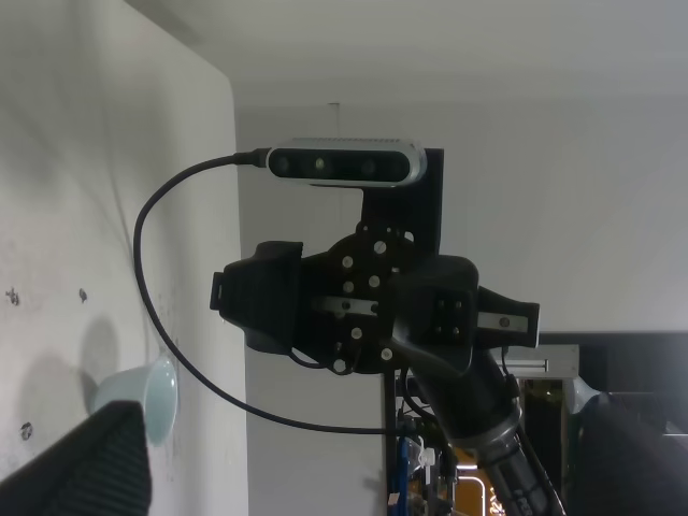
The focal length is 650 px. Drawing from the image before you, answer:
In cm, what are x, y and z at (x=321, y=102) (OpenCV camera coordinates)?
(-3.6, -24.7, 106.1)

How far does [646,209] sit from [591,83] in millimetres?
272

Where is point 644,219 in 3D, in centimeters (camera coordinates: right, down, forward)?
(51.2, -6.0, 112.4)

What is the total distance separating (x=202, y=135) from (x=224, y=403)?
28.9 cm

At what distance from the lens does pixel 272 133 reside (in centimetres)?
109.5

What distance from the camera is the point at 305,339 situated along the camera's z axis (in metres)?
0.318

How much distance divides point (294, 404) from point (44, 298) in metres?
0.822

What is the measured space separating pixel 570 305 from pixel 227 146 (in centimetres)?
69.5

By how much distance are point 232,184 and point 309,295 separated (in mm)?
496

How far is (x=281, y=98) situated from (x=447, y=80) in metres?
0.258

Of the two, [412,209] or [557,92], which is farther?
[557,92]

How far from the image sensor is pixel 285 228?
3.559 ft

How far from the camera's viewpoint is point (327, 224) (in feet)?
3.549

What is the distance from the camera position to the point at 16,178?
35.2 cm

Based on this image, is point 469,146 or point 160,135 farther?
point 469,146

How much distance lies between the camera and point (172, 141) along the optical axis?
0.591 metres

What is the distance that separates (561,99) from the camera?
1091 millimetres

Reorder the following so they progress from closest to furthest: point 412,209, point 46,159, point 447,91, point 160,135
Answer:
1. point 412,209
2. point 46,159
3. point 160,135
4. point 447,91

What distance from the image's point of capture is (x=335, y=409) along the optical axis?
115.1cm

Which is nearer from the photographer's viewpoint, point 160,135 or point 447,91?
point 160,135

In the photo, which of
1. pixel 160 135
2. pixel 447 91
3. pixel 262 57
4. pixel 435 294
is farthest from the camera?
pixel 447 91

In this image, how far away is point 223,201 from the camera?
2.440 ft

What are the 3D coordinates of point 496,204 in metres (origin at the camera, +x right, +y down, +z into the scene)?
(0.262, -0.086, 1.130)
